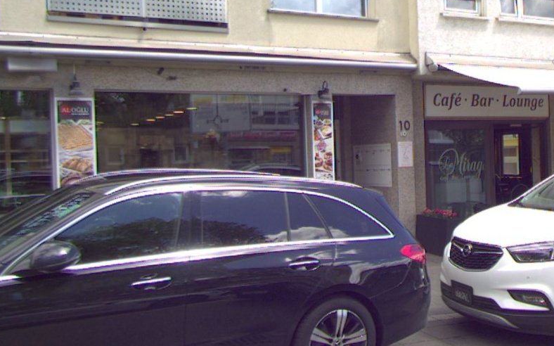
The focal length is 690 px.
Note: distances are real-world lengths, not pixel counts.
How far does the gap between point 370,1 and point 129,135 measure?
7.85 m

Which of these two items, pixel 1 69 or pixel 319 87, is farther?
pixel 319 87

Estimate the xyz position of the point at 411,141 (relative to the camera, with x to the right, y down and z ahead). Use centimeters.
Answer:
(240, -53, 1209)

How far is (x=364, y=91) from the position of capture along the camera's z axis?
12560mm

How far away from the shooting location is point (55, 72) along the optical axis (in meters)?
9.62

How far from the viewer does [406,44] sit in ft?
38.7

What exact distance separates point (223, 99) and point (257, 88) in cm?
1580

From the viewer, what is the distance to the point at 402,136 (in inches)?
466

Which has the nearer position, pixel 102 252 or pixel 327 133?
pixel 102 252

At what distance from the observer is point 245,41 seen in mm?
10585

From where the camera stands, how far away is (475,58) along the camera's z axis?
11849mm

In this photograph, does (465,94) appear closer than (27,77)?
No

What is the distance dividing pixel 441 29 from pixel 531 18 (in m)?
2.10

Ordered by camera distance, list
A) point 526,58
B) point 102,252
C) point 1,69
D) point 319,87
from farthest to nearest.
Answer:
point 526,58, point 319,87, point 1,69, point 102,252

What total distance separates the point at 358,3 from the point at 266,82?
2389 mm

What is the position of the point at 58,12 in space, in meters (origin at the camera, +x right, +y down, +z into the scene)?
(-2.82, -2.02, 9.58)

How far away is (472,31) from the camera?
11995 mm

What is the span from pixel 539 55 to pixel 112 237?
31.5 feet

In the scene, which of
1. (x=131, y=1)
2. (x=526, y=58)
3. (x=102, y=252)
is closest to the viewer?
(x=102, y=252)

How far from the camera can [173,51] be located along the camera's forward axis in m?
9.92

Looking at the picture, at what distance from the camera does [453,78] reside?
12461 millimetres

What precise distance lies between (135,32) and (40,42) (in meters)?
1.27

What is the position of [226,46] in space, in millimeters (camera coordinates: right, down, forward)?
(-720, -1783, 10364)
